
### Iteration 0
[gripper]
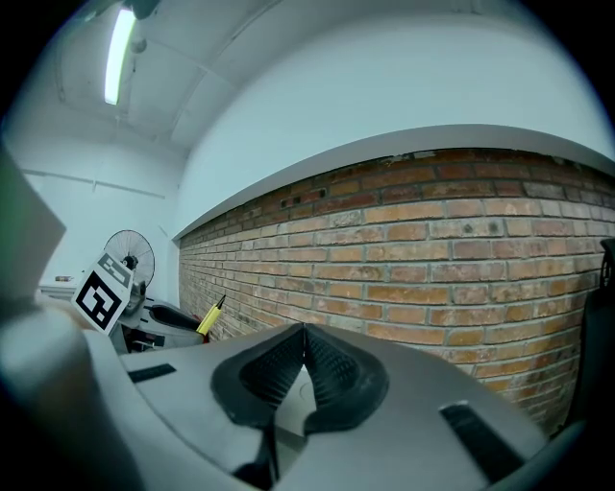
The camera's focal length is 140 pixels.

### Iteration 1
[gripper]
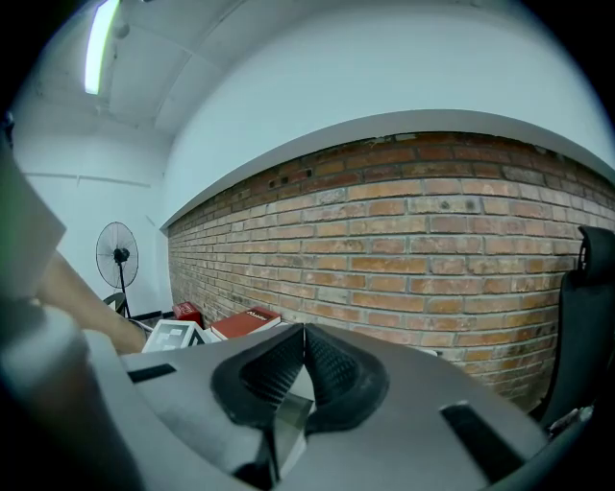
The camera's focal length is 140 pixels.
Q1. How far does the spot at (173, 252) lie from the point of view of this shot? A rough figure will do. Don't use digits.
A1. one thousand four hundred seventy-seven millimetres

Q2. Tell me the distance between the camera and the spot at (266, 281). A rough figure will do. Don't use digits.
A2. six hundred twenty-seven millimetres

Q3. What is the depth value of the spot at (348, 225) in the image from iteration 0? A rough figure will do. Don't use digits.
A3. four hundred fifty millimetres

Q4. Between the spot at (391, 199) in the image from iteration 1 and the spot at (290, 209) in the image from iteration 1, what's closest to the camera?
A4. the spot at (391, 199) in the image from iteration 1

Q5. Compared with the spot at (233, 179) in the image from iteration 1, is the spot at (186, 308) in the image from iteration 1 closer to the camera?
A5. no

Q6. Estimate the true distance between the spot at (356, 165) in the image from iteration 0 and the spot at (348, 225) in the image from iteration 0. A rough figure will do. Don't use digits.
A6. two hundred seventeen millimetres

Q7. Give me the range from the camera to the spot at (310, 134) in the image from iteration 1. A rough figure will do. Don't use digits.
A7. three hundred seventy-one millimetres

